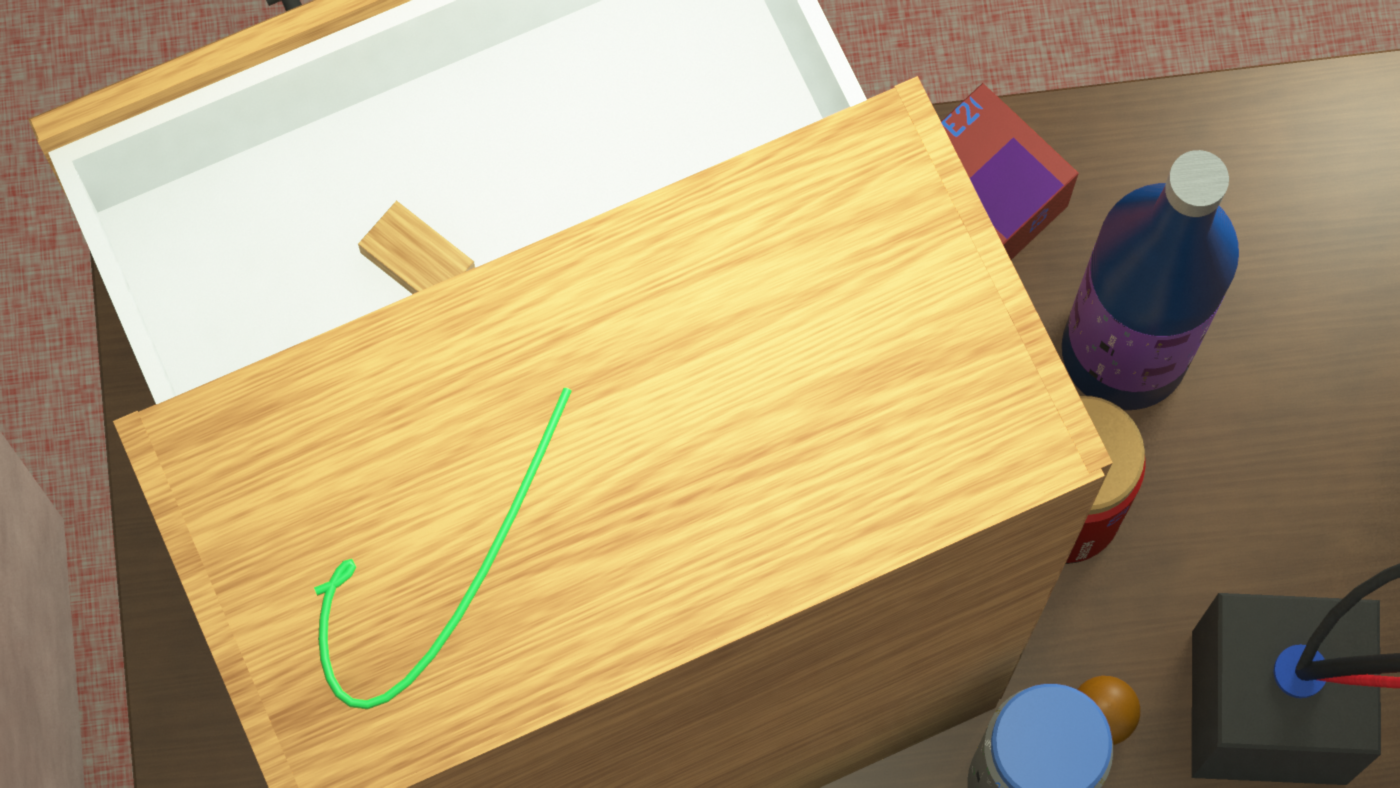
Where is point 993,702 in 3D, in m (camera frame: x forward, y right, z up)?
(1.954, 0.166, -0.175)

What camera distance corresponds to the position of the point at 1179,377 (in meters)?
2.00

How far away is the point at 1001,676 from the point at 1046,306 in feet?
0.88

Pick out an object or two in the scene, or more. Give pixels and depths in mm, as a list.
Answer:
- block [412, 250]: 1586 mm
- jar [1044, 742]: 1831 mm

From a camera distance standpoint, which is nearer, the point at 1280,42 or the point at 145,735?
the point at 145,735

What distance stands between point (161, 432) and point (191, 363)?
0.12m

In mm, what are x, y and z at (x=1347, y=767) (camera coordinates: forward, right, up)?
(1911, 359, -207)

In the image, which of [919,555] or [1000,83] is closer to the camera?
[919,555]

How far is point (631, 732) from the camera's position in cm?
154.1

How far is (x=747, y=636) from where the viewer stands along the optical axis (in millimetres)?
1452

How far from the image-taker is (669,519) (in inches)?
57.59

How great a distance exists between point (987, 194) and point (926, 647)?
0.40m

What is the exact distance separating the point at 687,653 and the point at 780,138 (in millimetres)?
233

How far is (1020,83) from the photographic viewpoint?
2.90 metres

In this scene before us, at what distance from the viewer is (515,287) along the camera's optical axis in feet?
4.89

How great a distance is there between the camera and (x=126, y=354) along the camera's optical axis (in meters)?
2.03

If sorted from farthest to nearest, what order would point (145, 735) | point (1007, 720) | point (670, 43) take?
1. point (145, 735)
2. point (1007, 720)
3. point (670, 43)

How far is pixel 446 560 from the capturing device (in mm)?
1457
